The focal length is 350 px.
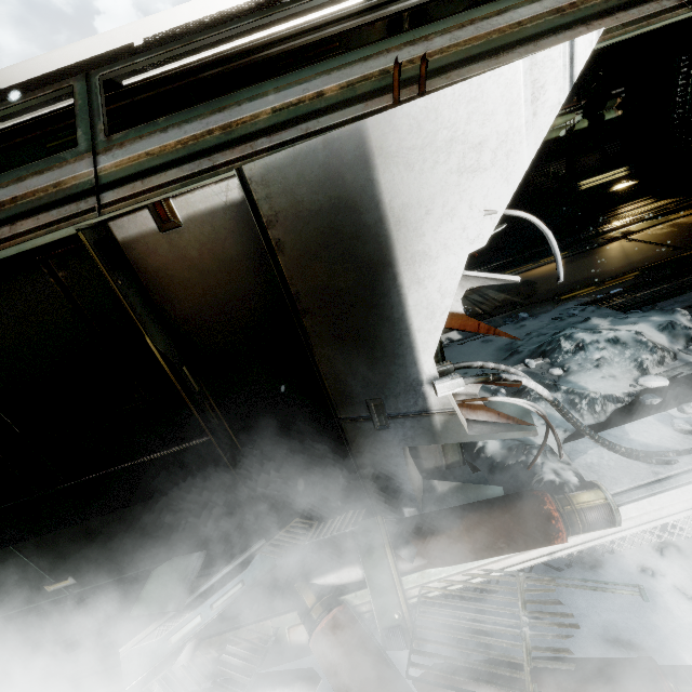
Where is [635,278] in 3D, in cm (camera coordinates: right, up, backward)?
(474, 111, -567)

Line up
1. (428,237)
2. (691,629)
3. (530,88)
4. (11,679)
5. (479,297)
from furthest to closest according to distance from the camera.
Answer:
(479,297)
(11,679)
(691,629)
(428,237)
(530,88)

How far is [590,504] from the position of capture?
2.32 meters

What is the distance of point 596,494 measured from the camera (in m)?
2.34

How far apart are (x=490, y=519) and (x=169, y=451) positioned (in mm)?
2307

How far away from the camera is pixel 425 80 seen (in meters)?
1.95

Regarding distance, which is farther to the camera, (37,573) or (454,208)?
(37,573)

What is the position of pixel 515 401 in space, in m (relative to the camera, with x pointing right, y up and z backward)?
(1.06, -0.35, -2.17)

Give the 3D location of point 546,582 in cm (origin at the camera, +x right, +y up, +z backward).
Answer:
(126, -148, -217)

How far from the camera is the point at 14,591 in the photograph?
288 centimetres

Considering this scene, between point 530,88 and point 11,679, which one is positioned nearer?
point 530,88

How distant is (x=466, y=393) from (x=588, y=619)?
1525mm

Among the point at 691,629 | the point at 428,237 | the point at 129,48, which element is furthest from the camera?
the point at 129,48

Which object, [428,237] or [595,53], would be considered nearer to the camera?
[428,237]

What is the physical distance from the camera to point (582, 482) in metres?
2.49

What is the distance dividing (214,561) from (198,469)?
102cm

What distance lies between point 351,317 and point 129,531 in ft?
8.32

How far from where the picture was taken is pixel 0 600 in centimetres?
291

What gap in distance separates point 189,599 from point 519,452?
275cm

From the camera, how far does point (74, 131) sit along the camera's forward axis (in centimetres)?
547

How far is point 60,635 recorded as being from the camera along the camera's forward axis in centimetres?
282

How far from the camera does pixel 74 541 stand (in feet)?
8.93

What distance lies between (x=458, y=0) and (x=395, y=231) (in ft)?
20.8
